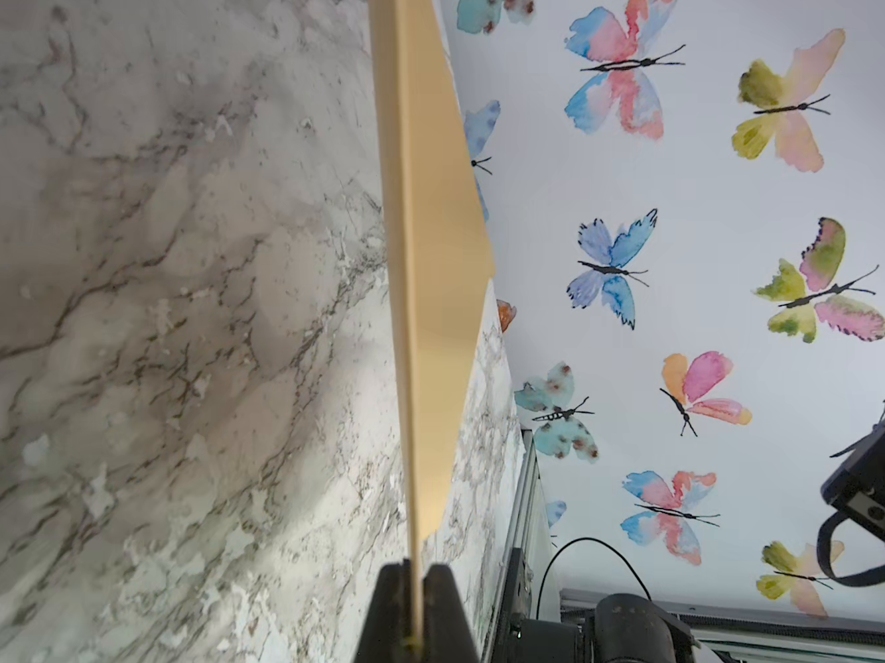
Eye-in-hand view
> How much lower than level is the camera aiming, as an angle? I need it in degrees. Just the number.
19
